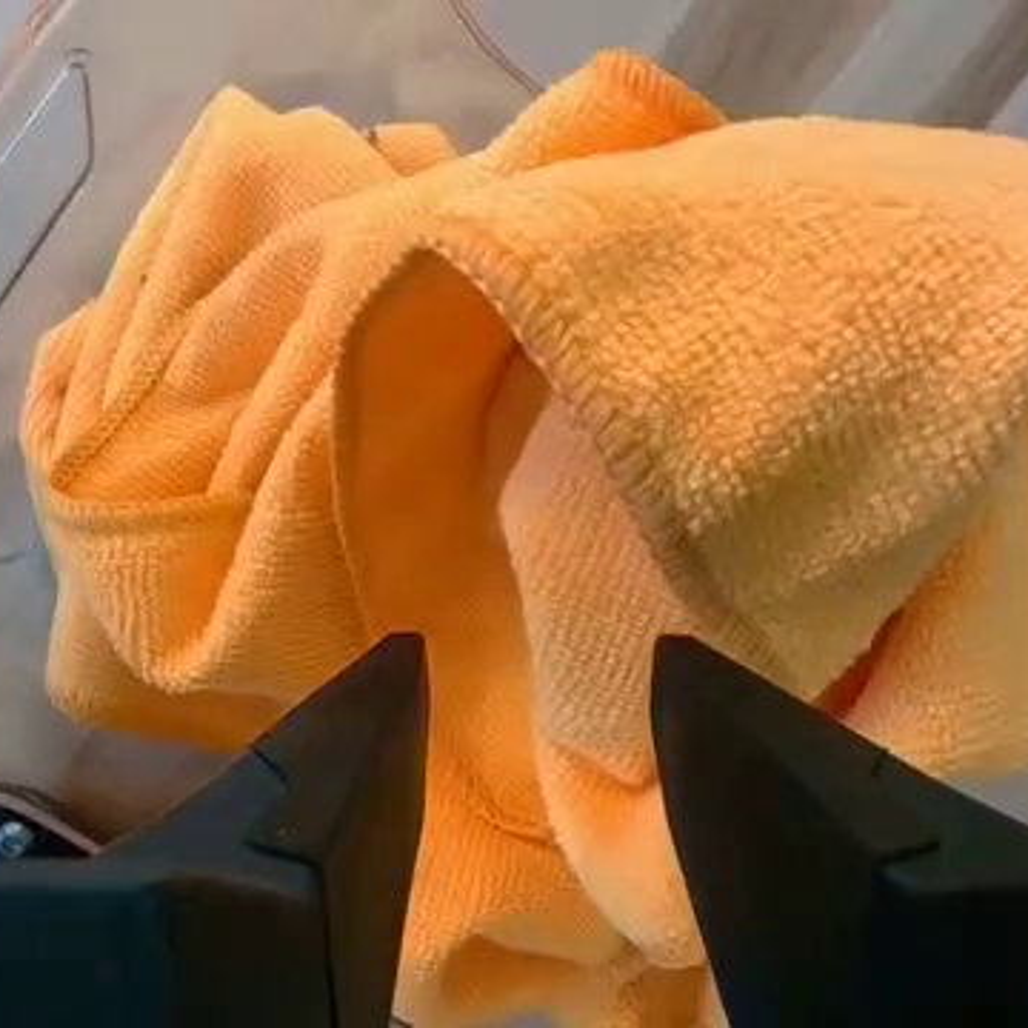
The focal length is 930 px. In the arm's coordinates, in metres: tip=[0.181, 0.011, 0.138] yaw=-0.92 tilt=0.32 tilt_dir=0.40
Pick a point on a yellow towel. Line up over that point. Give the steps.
Yellow towel: pixel (475, 475)
Spot straight below the gripper: (496, 612)
Gap right in the image ≈ -0.005 m
Gap up in the image ≈ 0.025 m
Image right, in the arm's axes = (cos(yaw), sin(yaw)) = (cos(-0.92), sin(-0.92)) = (0.606, -0.796)
Image up, in the arm's axes = (-sin(yaw), cos(yaw)) = (0.796, 0.606)
Move = gap right * image right + gap up * image up = -0.005 * (0.606, -0.796) + 0.025 * (0.796, 0.606) = (0.017, 0.019) m
New position = tip + move = (0.181, 0.011) + (0.017, 0.019) = (0.198, 0.030) m
Length of the move = sqrt(0.017^2 + 0.019^2) = 0.025 m
Already lined up (within 0.02 m)? 0.025 >= 0.02, so no
